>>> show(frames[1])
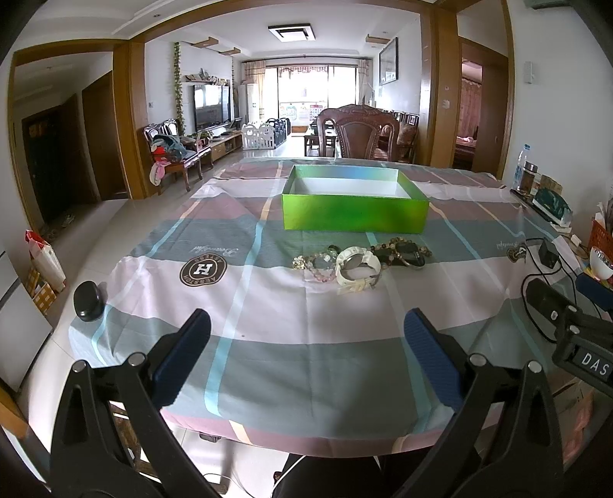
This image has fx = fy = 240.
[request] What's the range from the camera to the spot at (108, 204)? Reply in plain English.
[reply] The depth at the spot at (108, 204) is 2.63 metres.
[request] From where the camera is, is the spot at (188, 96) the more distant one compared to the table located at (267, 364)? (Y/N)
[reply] Y
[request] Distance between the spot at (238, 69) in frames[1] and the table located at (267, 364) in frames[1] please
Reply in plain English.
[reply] The real-world distance between the spot at (238, 69) in frames[1] and the table located at (267, 364) in frames[1] is approximately 6.61 metres.
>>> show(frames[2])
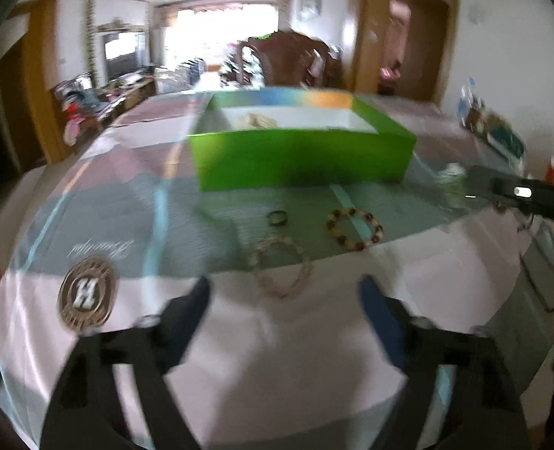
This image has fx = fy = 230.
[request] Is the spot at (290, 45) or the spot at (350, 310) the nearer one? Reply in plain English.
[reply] Checking the spot at (290, 45) against the spot at (350, 310), the one with less depth is the spot at (350, 310).
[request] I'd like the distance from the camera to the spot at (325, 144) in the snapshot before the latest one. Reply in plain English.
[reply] Measured from the camera, the spot at (325, 144) in the snapshot before the latest one is 1.16 metres away.
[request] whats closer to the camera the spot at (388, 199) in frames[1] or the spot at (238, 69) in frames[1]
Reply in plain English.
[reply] For the spot at (388, 199) in frames[1] versus the spot at (238, 69) in frames[1], closer to the camera is the spot at (388, 199) in frames[1].
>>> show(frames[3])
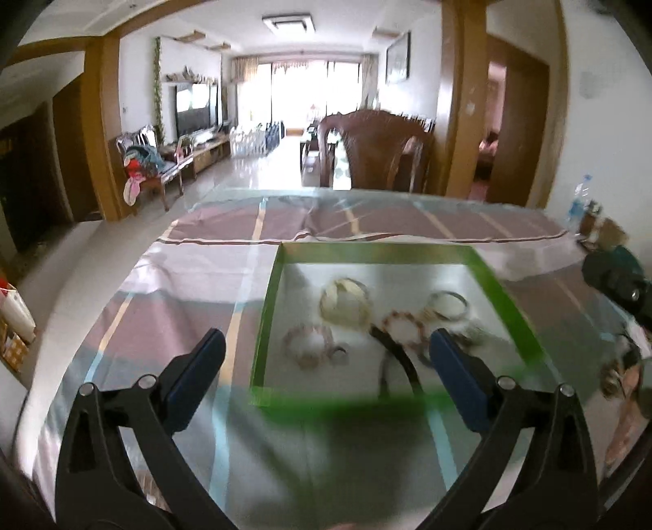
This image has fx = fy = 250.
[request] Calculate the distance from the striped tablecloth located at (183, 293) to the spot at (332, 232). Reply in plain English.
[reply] Taking depth into account, the striped tablecloth located at (183, 293) and the spot at (332, 232) are 0.29 metres apart.
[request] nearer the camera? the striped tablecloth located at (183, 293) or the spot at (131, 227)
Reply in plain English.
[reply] Between the striped tablecloth located at (183, 293) and the spot at (131, 227), the one more in the foreground is the striped tablecloth located at (183, 293).
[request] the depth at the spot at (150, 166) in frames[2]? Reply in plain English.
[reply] The spot at (150, 166) in frames[2] lies at roughly 0.29 metres from the camera.
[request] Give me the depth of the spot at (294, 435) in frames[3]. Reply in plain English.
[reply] Measured from the camera, the spot at (294, 435) in frames[3] is 0.18 metres away.
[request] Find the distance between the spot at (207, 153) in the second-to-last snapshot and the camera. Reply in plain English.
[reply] From the look of it, the spot at (207, 153) in the second-to-last snapshot is 0.22 metres from the camera.
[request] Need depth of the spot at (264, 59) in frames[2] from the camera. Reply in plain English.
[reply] The distance from the camera to the spot at (264, 59) in frames[2] is 0.85 metres.
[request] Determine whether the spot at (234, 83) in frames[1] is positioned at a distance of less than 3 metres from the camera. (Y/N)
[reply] N
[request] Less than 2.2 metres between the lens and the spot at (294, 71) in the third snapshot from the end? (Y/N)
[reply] N
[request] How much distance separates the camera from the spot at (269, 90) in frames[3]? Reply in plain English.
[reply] The range from the camera to the spot at (269, 90) in frames[3] is 4.68 metres.
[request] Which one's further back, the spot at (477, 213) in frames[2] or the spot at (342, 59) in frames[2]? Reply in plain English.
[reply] Ranking the spot at (477, 213) in frames[2] and the spot at (342, 59) in frames[2] by depth, the farther comes out as the spot at (342, 59) in frames[2].
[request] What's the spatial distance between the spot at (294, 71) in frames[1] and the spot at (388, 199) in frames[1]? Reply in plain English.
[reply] The Euclidean distance from the spot at (294, 71) in frames[1] to the spot at (388, 199) in frames[1] measures 6.15 metres.
